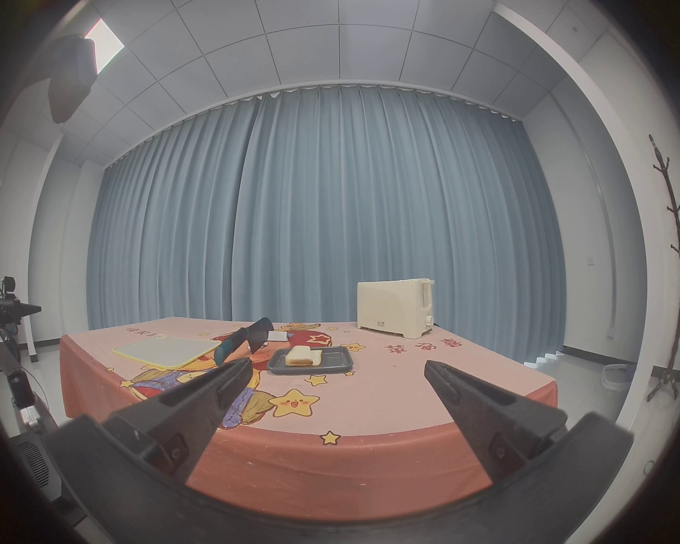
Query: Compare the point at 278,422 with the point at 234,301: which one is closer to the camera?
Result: point at 278,422
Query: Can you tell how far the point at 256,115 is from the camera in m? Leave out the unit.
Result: 1.372
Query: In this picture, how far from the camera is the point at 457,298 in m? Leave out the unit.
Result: 1.180
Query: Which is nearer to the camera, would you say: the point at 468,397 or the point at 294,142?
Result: point at 468,397
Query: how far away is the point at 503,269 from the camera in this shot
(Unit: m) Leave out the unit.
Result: 1.187
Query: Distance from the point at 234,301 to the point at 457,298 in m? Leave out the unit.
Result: 1.590
